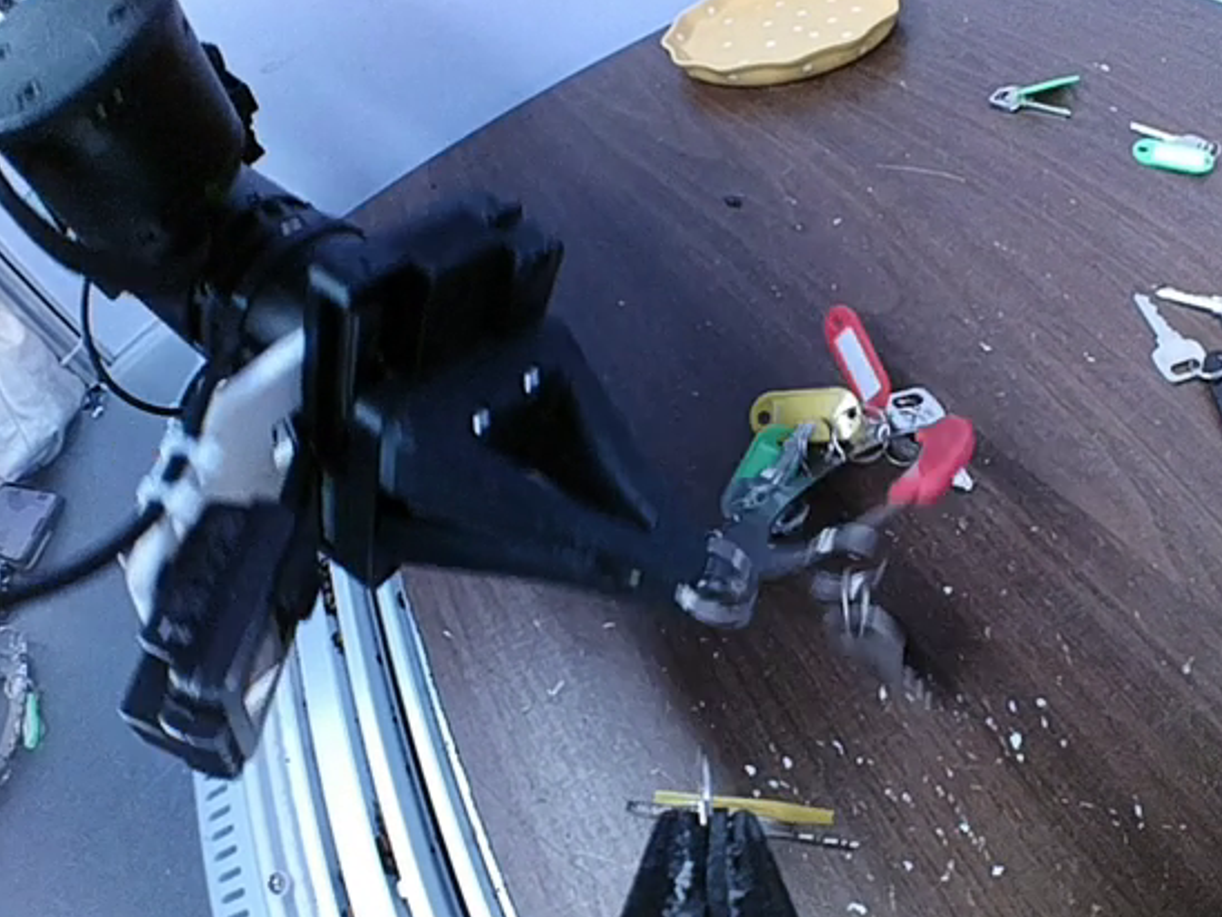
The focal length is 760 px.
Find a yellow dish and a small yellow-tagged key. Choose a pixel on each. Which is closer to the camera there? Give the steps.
Yellow dish: pixel (783, 27), depth ~ 54.1 cm
Small yellow-tagged key: pixel (828, 407), depth ~ 31.4 cm
Comparison: 31.4 < 54.1
Answer: small yellow-tagged key
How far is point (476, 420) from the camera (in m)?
0.171
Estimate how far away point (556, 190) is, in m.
0.507
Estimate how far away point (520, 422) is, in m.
0.186
